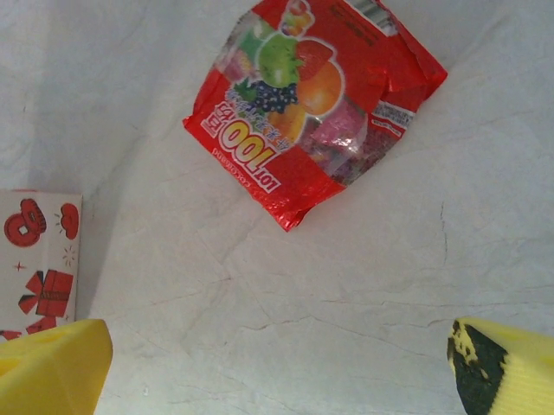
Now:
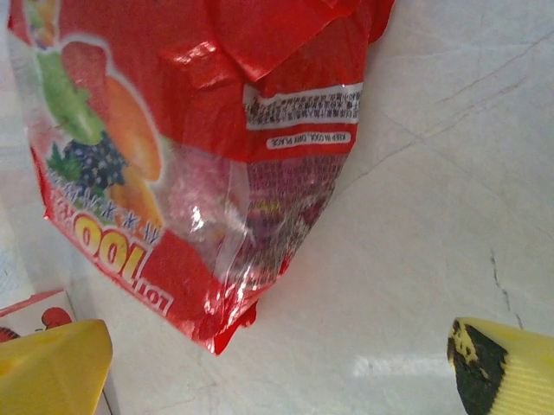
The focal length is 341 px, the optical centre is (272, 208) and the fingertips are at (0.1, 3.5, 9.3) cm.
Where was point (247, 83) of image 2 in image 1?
[384, 91]
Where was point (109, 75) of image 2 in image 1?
[329, 62]
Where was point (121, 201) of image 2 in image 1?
[273, 122]
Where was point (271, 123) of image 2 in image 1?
[375, 113]
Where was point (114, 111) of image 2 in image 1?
[316, 77]
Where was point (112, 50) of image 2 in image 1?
[338, 54]
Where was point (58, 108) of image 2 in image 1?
[264, 61]
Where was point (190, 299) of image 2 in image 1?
[294, 185]
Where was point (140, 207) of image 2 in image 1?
[285, 128]
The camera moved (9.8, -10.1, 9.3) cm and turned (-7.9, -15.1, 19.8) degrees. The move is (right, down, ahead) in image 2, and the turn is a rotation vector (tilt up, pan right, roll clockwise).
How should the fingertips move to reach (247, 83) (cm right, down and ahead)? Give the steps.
In image 1: (384, 91)
Lens distortion: small
With the camera's turn undone = (384, 91) rotated by (7.9, 15.1, -19.8) degrees = (439, -38)
Parallax in x = 439 - 247 = 192 px
Pixels from centre = 439 - 272 = 167 px
Depth = (focal length * move right - pixels from centre * move ahead) / parallax = (341 * 9.8 - 167 * 9.3) / 192 = (3341.8 - 1553.1) / 192 = 1788.7 / 192 = 9.3 cm
Right of the camera = (x - centre x) * depth / focal length = (247 - 272) * 9.3 / 341 = -0.7 cm
Down from the camera = (y - centre y) * depth / focal length = (83 - 208) * 9.3 / 341 = -3.4 cm
From the fingertips = (right, down, depth) - fingertips = (-0.7, -3.4, 9.3) - (0.1, 3.5, 9.3) = (-0.8, -6.9, 0.0) cm
Between the fingers? no
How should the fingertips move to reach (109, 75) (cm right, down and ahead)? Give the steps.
In image 1: (329, 62)
Lens distortion: small
With the camera's turn undone = (329, 62) rotated by (7.9, 15.1, -19.8) degrees = (363, -38)
Parallax in x = 363 - 109 = 254 px
Pixels from centre = 363 - 272 = 91 px
Depth = (focal length * move right - pixels from centre * move ahead) / parallax = (341 * 9.8 - 91 * 9.3) / 254 = (3341.8 - 846.3) / 254 = 2495.5 / 254 = 9.8 cm
Right of the camera = (x - centre x) * depth / focal length = (109 - 272) * 9.8 / 341 = -4.7 cm
Down from the camera = (y - centre y) * depth / focal length = (75 - 208) * 9.8 / 341 = -3.8 cm
From the fingertips = (right, down, depth) - fingertips = (-4.7, -3.8, 9.8) - (0.1, 3.5, 9.3) = (-4.8, -7.3, 0.5) cm
Between the fingers? no
